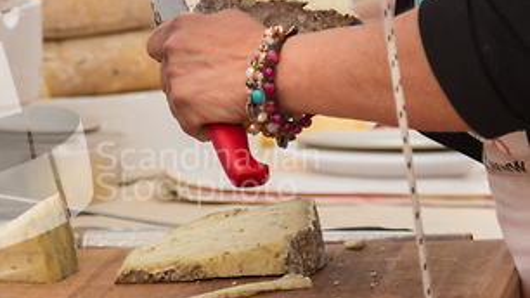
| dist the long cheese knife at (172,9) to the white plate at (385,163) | 0.57 metres. |
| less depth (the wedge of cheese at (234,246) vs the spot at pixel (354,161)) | The wedge of cheese at (234,246). |
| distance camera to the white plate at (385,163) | 1.82 metres. |
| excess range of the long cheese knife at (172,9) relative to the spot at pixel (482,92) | 0.20 metres. |
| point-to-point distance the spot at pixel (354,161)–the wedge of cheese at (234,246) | 0.51 metres. |
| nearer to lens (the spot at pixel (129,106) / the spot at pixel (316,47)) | The spot at pixel (316,47). |
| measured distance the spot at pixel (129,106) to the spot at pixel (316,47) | 0.65 metres. |
